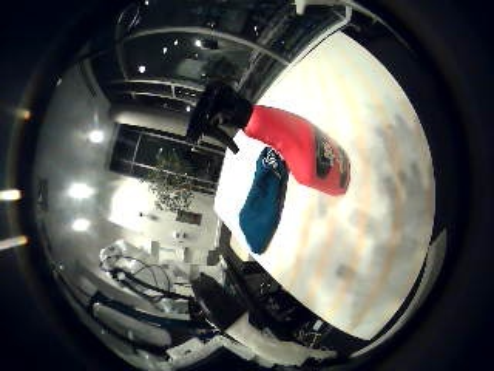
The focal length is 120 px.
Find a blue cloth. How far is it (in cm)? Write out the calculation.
Position in the image: (263, 211)
Opposite edges: (248, 195), (281, 207)
Span in the image = √((281 - 248)² + (207 - 195)²) = 35 px
Real span ≈ 10.9 cm
Depth = focal length · real span / span in the image = 120 · 10.9 / 35 = 37.4 cm
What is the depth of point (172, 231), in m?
2.765
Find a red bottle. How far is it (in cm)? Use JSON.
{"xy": [303, 149], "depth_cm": 13.7}
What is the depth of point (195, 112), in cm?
10.0
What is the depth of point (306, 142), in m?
0.137
